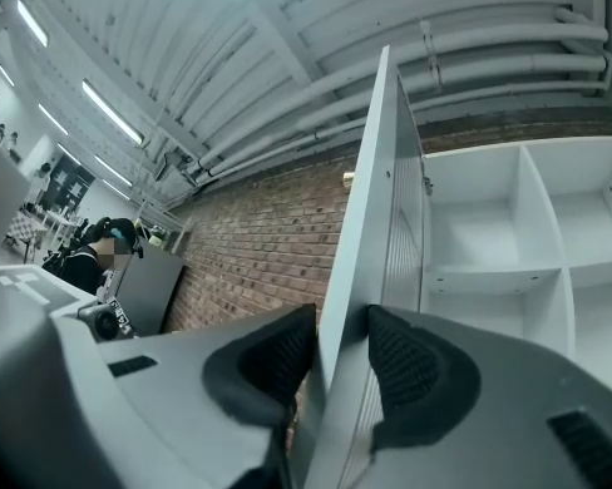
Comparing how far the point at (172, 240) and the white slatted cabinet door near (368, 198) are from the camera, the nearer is the white slatted cabinet door near (368, 198).
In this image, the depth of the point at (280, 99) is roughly 1293 mm.
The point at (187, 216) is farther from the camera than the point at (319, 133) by 1636 mm.
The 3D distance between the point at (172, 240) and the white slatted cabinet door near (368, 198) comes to 2686 mm.
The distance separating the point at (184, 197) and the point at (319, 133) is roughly 3001 mm.
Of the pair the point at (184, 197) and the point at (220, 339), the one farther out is the point at (184, 197).
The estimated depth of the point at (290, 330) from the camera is 94 mm.
